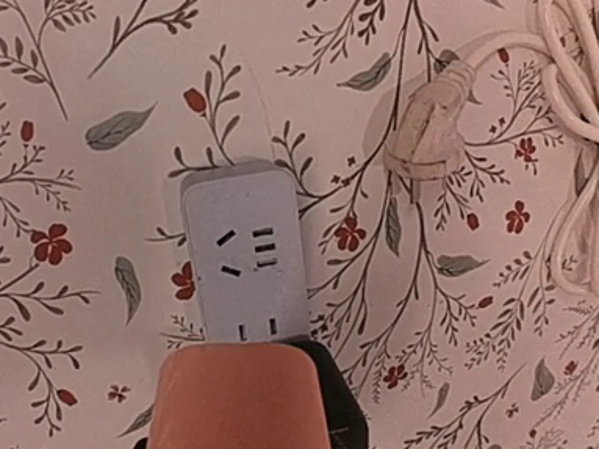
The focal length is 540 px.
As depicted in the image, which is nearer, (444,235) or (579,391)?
(444,235)

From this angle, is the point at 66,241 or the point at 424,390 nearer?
the point at 66,241

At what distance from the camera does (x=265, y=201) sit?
199 millimetres

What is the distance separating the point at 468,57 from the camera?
0.223 meters

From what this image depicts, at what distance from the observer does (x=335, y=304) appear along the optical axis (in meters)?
0.253

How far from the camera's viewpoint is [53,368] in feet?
0.740

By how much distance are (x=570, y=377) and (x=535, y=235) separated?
0.121 m

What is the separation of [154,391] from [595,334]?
0.277m

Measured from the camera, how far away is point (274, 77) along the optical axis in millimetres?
213

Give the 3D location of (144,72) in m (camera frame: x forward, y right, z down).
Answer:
(0.199, -0.061, -0.060)

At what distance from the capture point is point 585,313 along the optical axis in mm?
307

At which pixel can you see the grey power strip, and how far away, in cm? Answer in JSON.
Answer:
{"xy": [244, 252], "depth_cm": 20.3}

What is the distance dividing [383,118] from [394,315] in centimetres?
9.8

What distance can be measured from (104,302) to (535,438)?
0.300 meters

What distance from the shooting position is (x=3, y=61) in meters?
0.181

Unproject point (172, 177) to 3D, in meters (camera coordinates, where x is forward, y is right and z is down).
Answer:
(0.214, -0.052, -0.019)

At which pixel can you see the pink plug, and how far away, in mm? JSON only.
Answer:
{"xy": [430, 129], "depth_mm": 204}

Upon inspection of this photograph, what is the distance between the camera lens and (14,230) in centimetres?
20.3

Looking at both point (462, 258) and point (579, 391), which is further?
point (579, 391)
